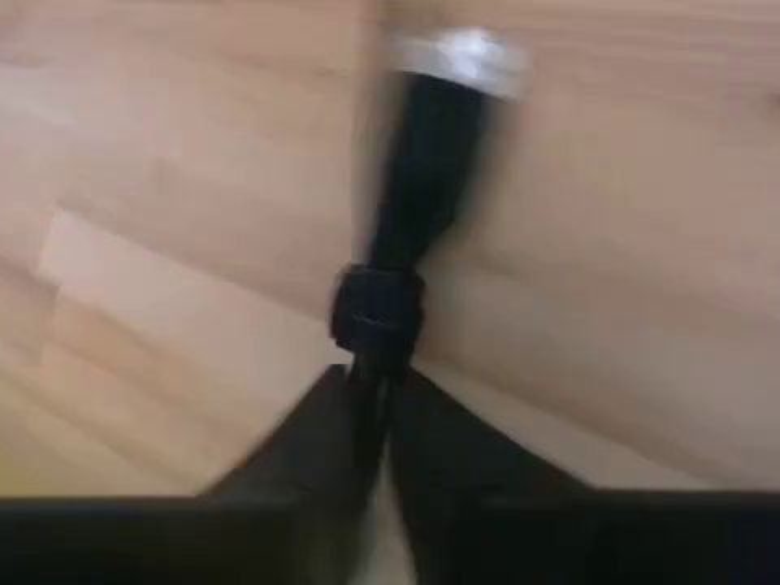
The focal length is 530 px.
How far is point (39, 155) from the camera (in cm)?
16.8
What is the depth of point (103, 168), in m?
0.156
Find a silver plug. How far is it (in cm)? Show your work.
Location: (459, 57)
Edge pixels: (405, 39), (517, 71)
Apparent span = √((517 − 405)² + (71 − 39)²) = 116 px
True span ≈ 2.6 cm
Depth = focal length × true span ÷ apparent span = 530 × 2.6 ÷ 116 = 11.9 cm
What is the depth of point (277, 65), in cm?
13.3
